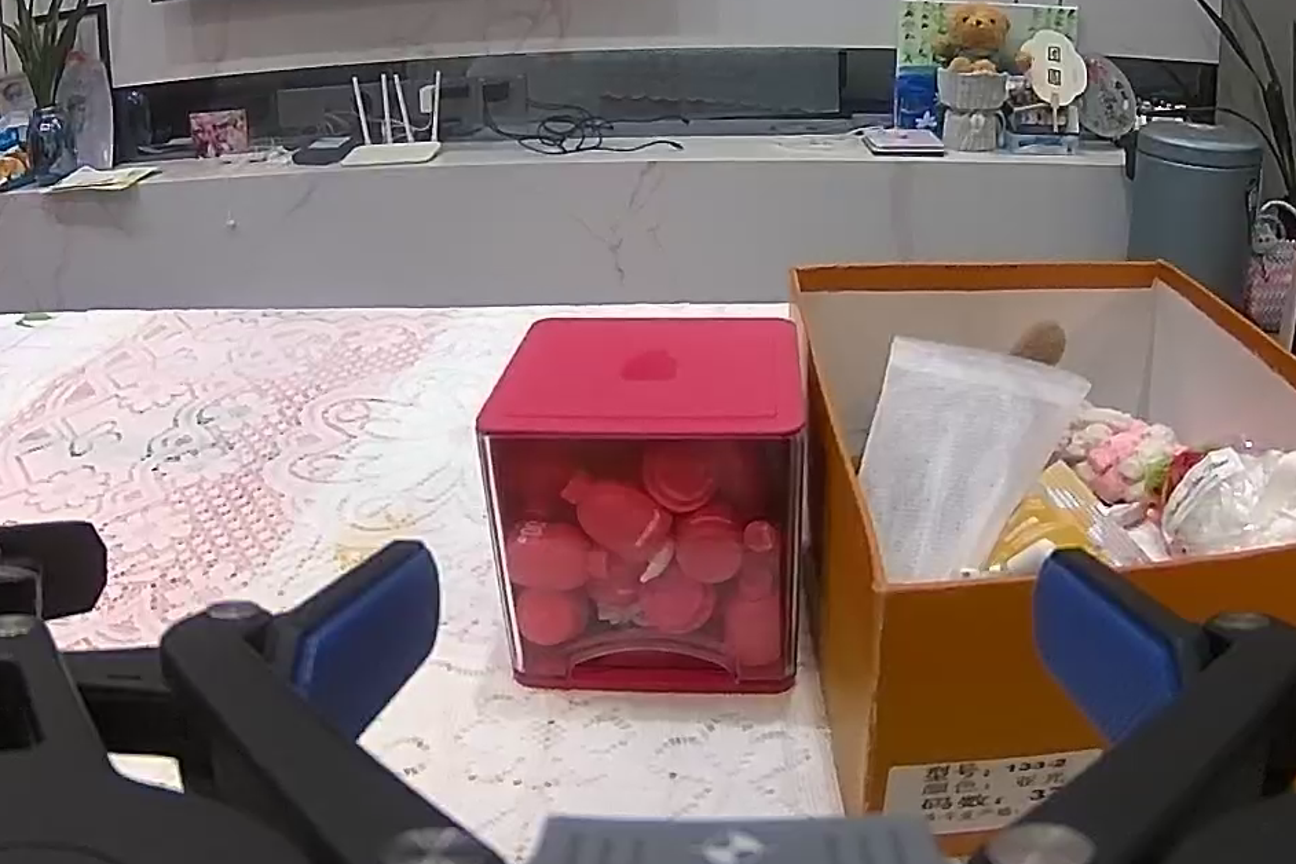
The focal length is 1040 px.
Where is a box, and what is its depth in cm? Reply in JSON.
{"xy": [637, 443], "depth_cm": 34.7}
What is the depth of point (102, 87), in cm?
193.0
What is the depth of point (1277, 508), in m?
0.312
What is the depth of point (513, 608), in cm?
36.2
